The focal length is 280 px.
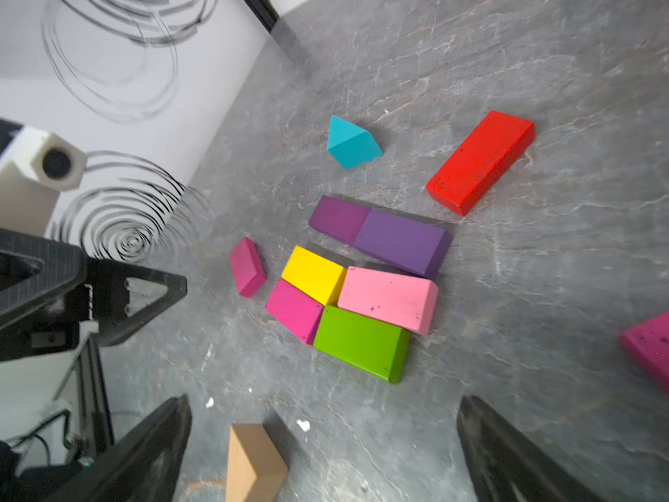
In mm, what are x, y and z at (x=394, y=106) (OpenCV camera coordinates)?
(56, -126, 265)

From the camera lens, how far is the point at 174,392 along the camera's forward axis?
0.983ft

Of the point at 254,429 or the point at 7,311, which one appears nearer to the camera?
the point at 7,311

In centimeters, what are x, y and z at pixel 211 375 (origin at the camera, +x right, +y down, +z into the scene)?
(-12.2, 11.5, 27.4)

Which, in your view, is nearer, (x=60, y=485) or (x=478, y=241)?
(x=478, y=241)

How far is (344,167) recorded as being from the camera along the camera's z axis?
26.9 cm

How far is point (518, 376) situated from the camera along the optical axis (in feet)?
0.45

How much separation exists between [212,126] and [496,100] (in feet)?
1.89

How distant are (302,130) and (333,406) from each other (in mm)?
289

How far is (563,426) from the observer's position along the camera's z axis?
0.12 metres

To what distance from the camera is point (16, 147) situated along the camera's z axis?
0.17 meters

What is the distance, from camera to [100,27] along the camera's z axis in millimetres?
461

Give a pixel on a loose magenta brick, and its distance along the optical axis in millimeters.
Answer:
[247, 267], 281 millimeters

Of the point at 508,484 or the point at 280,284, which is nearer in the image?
the point at 508,484

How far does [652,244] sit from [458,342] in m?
0.09

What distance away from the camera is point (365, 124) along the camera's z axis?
0.916 feet

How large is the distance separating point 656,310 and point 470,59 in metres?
0.20

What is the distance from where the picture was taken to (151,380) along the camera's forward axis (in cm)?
33.8
